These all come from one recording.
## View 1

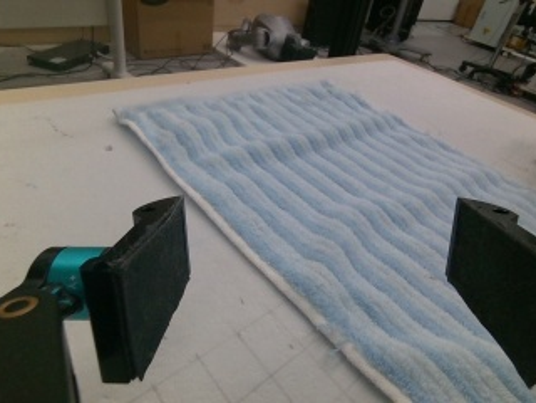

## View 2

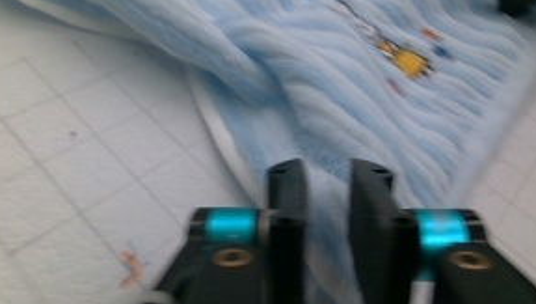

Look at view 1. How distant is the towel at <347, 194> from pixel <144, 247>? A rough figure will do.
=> Around 21 cm
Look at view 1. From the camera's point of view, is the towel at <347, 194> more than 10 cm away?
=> Yep
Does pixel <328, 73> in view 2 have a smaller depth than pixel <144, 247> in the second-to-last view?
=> Nope
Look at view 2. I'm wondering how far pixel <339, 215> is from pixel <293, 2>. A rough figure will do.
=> Around 11 cm
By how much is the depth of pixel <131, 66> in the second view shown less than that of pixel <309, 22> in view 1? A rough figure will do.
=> 266 cm
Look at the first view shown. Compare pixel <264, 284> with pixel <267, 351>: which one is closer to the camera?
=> Pixel <267, 351>
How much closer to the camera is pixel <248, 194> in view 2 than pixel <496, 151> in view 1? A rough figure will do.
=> 25 cm
